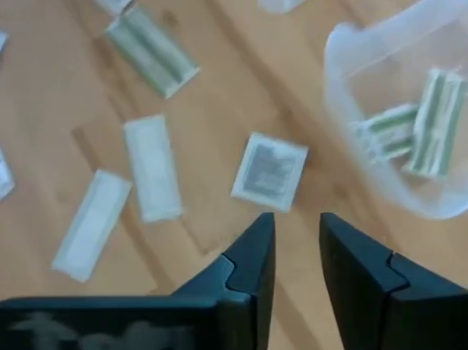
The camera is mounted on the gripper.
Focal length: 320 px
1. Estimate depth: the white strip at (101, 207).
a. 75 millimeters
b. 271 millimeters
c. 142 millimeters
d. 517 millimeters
b
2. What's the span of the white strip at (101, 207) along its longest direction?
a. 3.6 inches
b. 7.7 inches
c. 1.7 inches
a
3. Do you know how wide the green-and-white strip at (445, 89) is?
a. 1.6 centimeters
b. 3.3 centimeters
b
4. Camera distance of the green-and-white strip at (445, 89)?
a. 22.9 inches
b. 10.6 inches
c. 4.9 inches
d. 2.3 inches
b
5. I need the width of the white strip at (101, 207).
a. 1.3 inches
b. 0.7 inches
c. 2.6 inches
a
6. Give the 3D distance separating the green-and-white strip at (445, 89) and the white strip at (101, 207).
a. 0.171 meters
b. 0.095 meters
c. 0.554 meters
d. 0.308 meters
d
